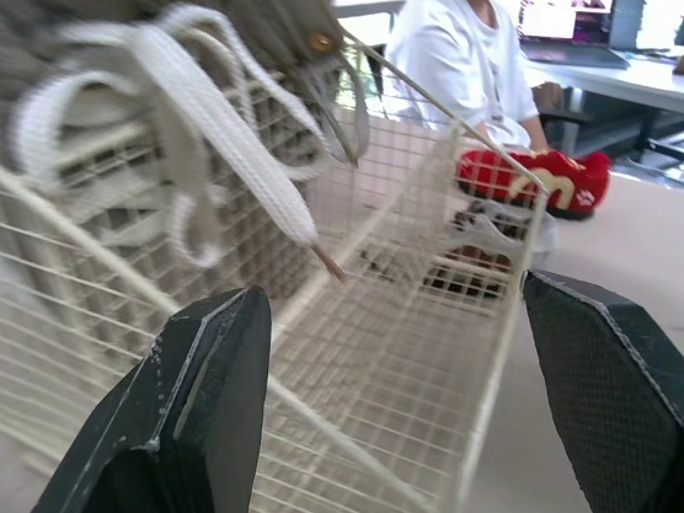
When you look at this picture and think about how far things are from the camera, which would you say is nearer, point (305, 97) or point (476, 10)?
point (305, 97)

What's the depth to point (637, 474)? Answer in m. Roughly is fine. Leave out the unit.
0.06

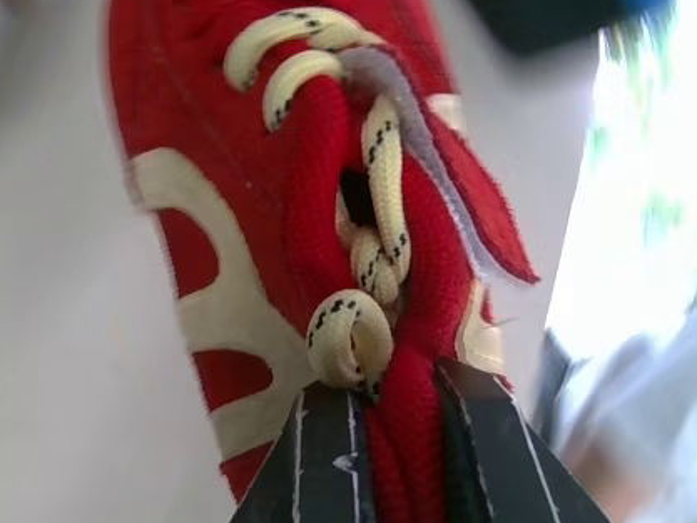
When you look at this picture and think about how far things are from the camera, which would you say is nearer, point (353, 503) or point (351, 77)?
point (353, 503)

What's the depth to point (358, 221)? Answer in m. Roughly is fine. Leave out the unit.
0.09

